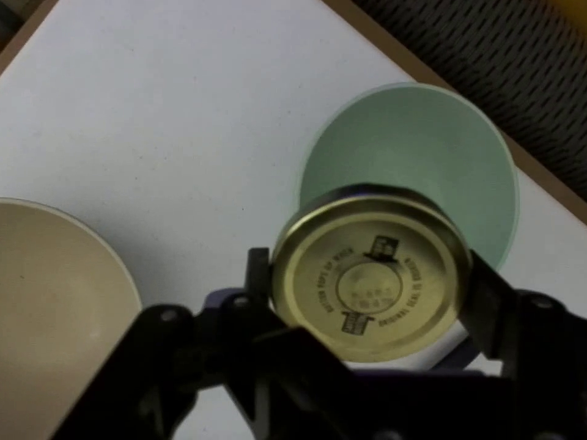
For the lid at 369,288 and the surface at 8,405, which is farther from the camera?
My answer is the surface at 8,405.
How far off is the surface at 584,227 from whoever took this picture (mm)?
Estimated at 402 mm.
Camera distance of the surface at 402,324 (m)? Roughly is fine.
Estimated at 0.15 m.
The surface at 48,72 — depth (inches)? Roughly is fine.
12 in or so.
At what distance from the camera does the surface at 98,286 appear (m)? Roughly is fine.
Approximately 0.30 m.
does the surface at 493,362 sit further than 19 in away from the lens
No
